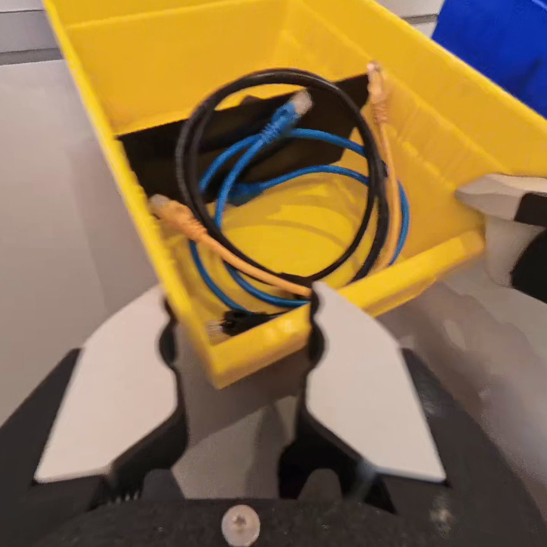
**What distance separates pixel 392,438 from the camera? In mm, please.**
The estimated depth of pixel 392,438 from the camera is 65 mm.

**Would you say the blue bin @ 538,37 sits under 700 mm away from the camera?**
Yes

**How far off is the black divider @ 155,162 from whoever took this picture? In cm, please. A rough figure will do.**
In camera coordinates, the black divider @ 155,162 has a depth of 21 cm.

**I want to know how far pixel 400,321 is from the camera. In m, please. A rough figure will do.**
In camera coordinates, pixel 400,321 has a depth of 0.24 m.

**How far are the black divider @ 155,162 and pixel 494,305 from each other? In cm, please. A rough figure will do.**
The black divider @ 155,162 and pixel 494,305 are 27 cm apart.

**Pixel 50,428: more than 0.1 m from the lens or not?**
No

